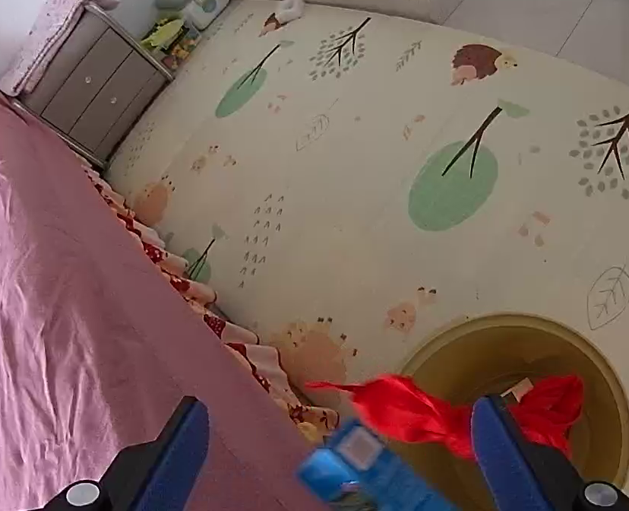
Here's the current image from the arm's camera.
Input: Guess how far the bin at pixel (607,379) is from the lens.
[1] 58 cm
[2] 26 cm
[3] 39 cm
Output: 3
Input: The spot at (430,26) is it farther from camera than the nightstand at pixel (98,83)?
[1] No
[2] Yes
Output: 1
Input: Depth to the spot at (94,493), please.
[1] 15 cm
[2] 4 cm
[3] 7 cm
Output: 3
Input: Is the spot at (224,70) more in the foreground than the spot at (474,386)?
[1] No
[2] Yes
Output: 1
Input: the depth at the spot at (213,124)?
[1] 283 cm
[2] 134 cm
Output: 2
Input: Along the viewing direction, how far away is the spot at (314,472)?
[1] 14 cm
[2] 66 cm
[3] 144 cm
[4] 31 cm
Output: 4
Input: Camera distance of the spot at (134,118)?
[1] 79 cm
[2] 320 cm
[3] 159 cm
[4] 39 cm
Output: 3
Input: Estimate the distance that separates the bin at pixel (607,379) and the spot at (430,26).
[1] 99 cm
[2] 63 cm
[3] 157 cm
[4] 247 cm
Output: 1
